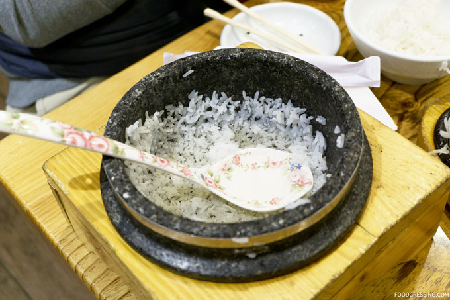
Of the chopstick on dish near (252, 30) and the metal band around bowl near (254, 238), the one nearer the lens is the metal band around bowl.
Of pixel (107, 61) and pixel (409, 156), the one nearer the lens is pixel (409, 156).
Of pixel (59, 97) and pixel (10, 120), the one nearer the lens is pixel (10, 120).
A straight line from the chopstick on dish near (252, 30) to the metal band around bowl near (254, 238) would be 27.9 centimeters long.
